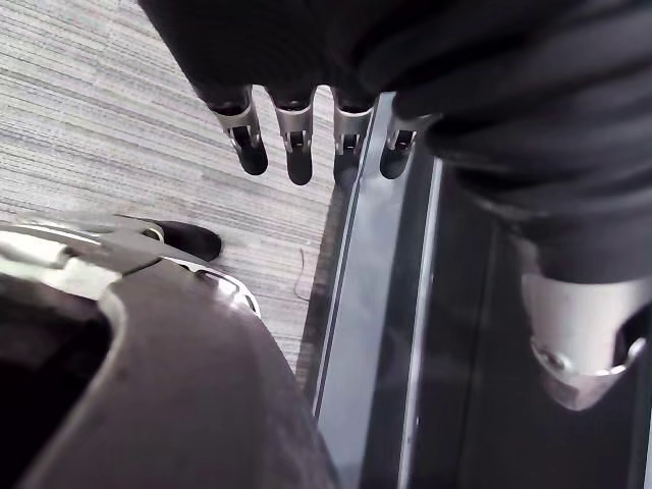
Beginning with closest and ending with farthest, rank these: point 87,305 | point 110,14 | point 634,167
point 634,167 → point 87,305 → point 110,14

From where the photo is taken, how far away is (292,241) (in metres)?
0.607

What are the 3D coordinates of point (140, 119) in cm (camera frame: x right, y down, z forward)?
(-31.9, -22.0, 50.5)

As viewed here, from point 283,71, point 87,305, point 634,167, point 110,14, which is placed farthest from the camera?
point 110,14

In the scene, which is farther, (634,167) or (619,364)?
(619,364)

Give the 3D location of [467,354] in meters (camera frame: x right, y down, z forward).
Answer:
(0.257, 0.194, 0.606)

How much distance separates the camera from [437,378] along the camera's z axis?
0.575m

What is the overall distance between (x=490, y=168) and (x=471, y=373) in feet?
2.102

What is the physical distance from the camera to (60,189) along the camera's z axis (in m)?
0.464

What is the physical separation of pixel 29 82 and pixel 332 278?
0.542 metres

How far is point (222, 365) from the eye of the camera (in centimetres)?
8.4

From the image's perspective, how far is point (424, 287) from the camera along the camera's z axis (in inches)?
22.33

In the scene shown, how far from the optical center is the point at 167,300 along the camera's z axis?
0.108 metres

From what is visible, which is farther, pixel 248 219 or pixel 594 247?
pixel 248 219

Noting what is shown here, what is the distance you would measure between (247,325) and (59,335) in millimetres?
58

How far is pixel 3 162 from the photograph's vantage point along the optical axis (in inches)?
17.22

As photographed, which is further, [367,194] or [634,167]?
[367,194]

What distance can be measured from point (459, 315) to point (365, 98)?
1.891 feet

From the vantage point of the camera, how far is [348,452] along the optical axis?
502 millimetres

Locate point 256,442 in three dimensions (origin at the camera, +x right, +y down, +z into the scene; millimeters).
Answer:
(-17, 40, 66)

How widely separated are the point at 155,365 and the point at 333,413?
0.480 meters

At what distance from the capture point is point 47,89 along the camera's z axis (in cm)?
45.8

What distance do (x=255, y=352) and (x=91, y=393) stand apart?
46mm
